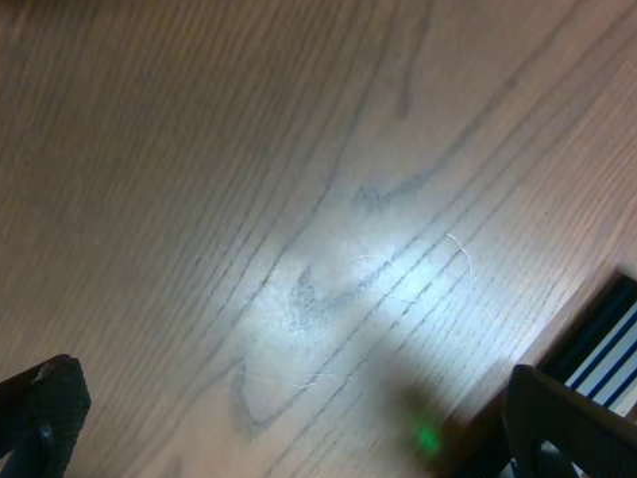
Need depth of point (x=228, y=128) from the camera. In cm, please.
21.8 centimeters

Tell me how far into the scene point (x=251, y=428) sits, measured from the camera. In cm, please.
28.5 centimeters

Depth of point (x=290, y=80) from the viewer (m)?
0.218 meters

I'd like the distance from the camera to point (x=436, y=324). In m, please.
0.293 meters

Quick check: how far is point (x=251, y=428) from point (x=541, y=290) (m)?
0.215 meters

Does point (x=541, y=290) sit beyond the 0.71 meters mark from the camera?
no

